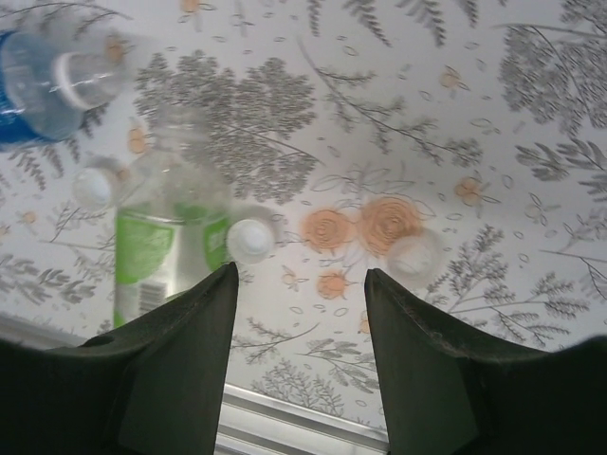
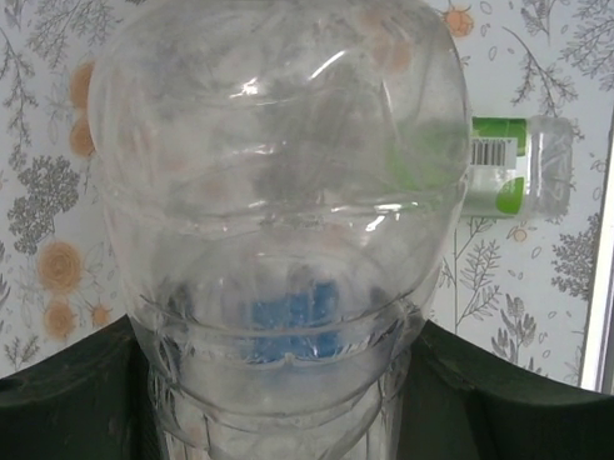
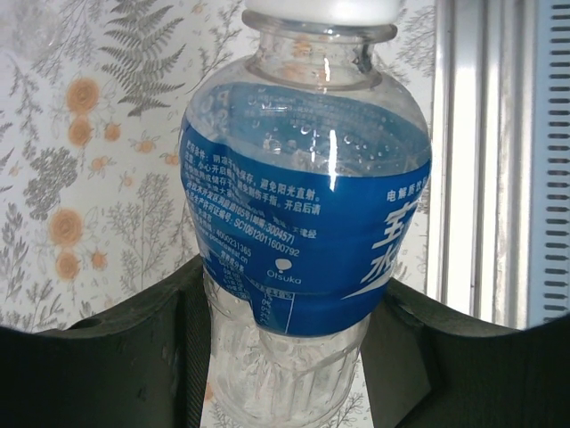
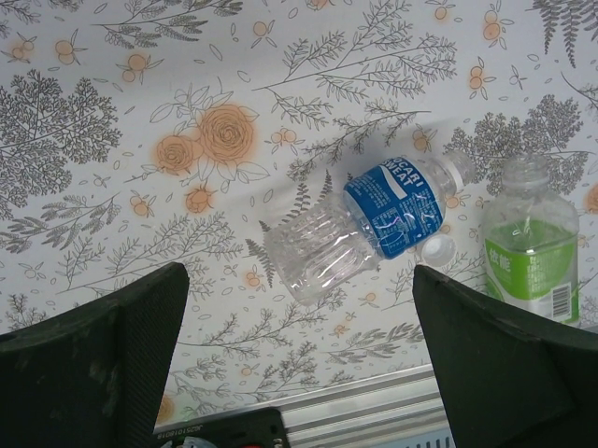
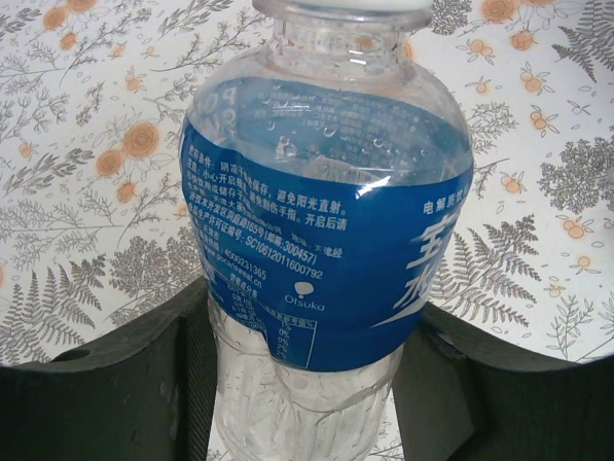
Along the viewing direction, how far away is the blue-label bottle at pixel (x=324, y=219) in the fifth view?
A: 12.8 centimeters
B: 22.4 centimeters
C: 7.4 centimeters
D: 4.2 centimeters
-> C
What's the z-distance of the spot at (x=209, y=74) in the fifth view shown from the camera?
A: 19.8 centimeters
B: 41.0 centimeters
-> B
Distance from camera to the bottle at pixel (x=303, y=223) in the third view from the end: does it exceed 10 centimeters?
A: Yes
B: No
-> B
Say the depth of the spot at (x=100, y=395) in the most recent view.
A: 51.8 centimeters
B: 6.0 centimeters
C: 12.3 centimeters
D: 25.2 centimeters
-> B
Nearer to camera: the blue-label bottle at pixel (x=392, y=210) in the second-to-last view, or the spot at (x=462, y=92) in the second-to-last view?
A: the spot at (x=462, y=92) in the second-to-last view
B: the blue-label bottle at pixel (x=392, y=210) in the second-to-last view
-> B
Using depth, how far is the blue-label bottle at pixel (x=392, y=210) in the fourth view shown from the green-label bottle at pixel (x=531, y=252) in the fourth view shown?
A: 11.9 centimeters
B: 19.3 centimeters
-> A
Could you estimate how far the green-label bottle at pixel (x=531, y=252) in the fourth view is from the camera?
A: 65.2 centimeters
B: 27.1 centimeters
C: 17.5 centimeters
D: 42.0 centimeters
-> B
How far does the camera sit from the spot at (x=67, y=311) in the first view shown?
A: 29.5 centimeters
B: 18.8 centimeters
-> A
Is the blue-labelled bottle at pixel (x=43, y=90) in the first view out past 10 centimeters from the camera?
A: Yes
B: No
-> A
